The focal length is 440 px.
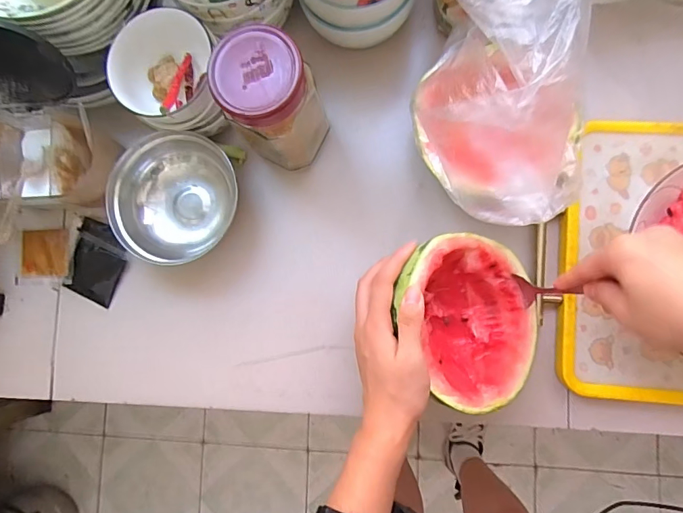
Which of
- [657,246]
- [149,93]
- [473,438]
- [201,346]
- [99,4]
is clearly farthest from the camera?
[473,438]

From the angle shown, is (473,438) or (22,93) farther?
(473,438)

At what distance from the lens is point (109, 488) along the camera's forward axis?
1234mm

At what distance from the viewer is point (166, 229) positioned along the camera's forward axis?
1.661ft

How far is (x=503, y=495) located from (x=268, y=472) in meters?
0.69

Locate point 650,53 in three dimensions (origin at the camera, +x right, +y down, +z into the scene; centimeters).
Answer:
(35.1, -23.1, 50.5)

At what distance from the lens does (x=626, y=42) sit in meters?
0.51

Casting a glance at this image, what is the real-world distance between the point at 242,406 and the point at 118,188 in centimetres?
28.1

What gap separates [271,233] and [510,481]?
99.4cm

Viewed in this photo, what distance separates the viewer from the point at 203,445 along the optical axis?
121.7 cm

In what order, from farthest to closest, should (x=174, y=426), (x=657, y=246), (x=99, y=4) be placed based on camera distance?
(x=174, y=426)
(x=99, y=4)
(x=657, y=246)

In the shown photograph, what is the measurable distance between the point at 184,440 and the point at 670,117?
1.26 m

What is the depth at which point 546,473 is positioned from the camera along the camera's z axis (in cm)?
111.0

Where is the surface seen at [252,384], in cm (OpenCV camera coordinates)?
(-10.3, 14.8, 51.5)

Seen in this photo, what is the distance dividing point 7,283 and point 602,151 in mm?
704

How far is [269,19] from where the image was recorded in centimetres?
47.1

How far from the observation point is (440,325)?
466mm

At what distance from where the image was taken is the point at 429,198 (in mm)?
515

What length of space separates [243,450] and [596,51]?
1184mm

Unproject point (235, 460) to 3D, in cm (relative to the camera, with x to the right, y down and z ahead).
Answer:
(-29.0, 55.8, 121.7)

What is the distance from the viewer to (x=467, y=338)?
0.46 meters

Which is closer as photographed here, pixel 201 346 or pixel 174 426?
pixel 201 346
